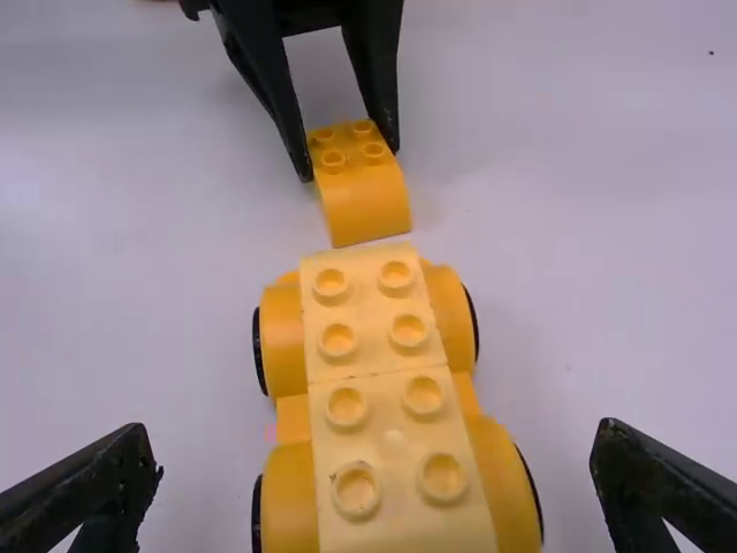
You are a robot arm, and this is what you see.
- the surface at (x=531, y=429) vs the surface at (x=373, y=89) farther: The surface at (x=373, y=89).
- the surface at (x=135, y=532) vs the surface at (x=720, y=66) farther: The surface at (x=720, y=66).
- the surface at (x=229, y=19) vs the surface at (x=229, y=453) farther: The surface at (x=229, y=19).
